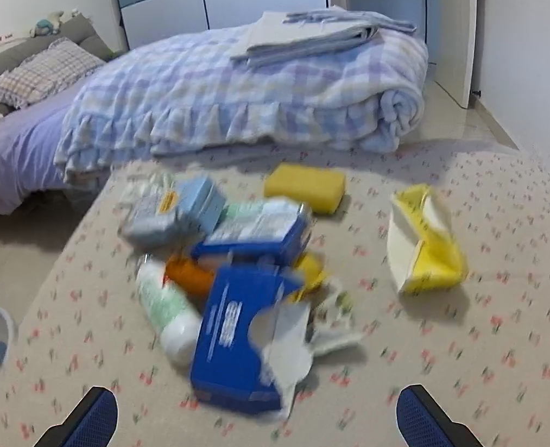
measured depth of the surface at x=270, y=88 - 453 mm
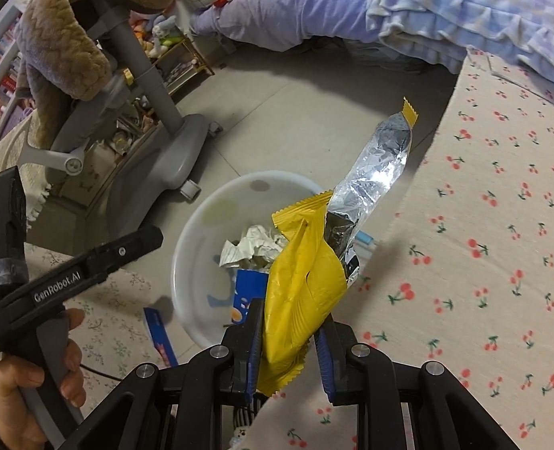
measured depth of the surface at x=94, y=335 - 392 mm
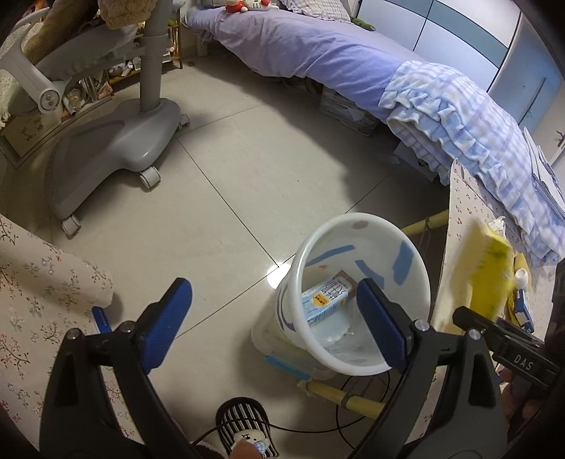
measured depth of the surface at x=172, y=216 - 550 mm
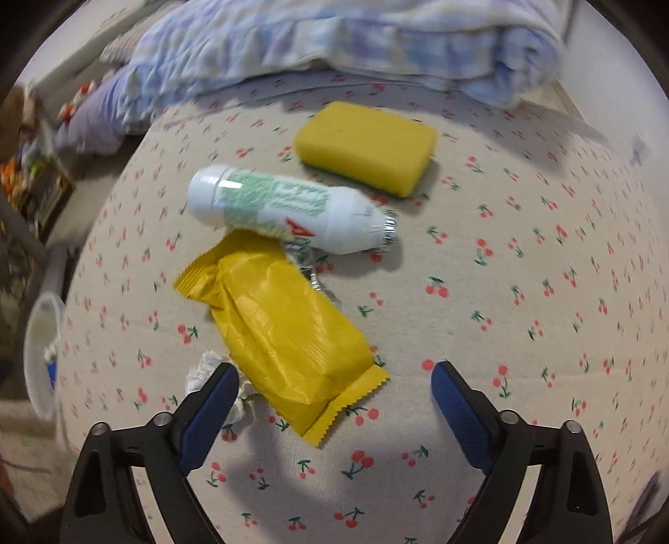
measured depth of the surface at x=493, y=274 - 138 mm
